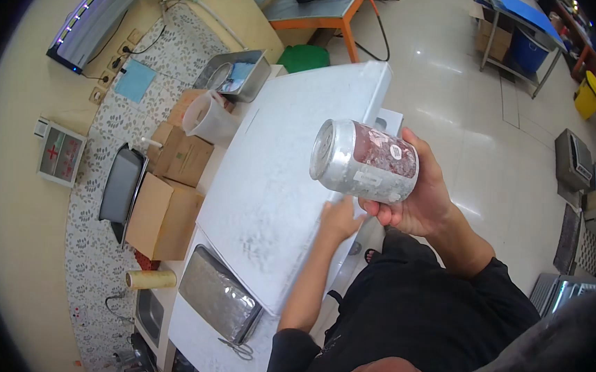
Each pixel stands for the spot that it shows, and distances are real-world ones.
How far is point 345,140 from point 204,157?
1075 millimetres

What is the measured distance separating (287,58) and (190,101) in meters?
0.82

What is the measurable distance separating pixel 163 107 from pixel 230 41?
570 mm

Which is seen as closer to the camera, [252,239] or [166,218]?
[252,239]

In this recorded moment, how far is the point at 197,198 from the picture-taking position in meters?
1.01

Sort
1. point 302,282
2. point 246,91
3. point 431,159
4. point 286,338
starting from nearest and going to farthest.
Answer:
point 431,159 → point 286,338 → point 302,282 → point 246,91

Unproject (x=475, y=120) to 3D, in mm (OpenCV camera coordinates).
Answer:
(1455, -550, 1254)

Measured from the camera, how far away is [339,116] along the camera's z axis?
0.59 metres

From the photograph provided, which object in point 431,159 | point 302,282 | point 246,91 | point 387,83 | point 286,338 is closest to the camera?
point 431,159

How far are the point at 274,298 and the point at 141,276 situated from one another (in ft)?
2.60

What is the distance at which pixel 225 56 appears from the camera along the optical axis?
1196mm

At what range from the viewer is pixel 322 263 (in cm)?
40.9

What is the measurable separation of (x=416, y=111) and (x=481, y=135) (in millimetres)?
604

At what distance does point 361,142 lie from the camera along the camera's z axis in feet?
0.52

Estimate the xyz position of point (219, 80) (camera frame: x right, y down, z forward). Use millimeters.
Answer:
(-534, -719, 1264)

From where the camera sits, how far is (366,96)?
1.789ft

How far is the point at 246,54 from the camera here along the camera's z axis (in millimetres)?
1132

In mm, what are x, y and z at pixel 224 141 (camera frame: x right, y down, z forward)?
(-394, -239, 1095)

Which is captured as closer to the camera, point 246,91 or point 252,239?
point 252,239

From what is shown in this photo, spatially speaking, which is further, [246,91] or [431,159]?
[246,91]

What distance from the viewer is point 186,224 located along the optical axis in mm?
982

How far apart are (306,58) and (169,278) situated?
171.4 centimetres

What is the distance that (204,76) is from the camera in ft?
3.98
